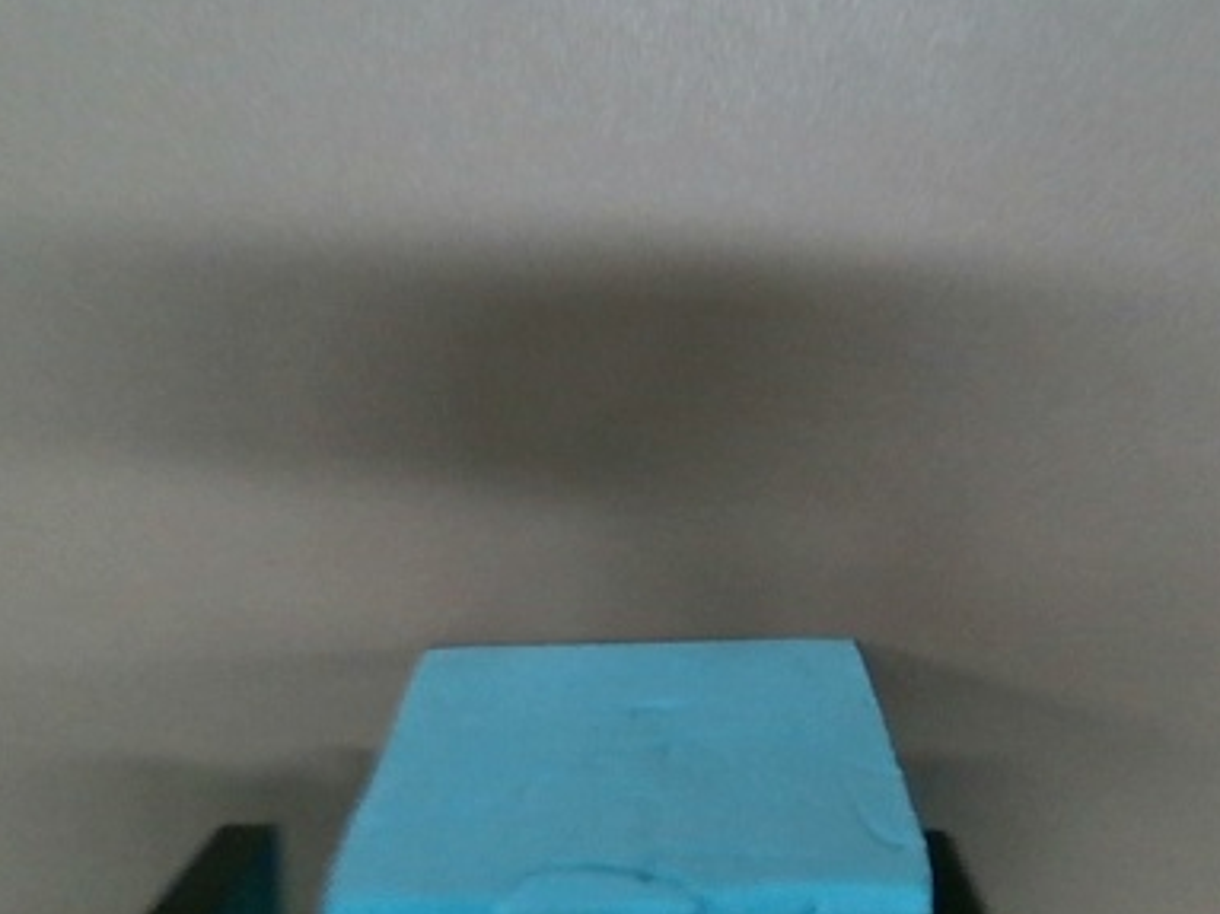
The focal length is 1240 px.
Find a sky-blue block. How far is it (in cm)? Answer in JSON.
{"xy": [629, 906], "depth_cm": 12.1}
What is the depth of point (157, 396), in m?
0.167
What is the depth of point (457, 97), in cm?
15.7
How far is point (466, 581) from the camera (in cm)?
17.3
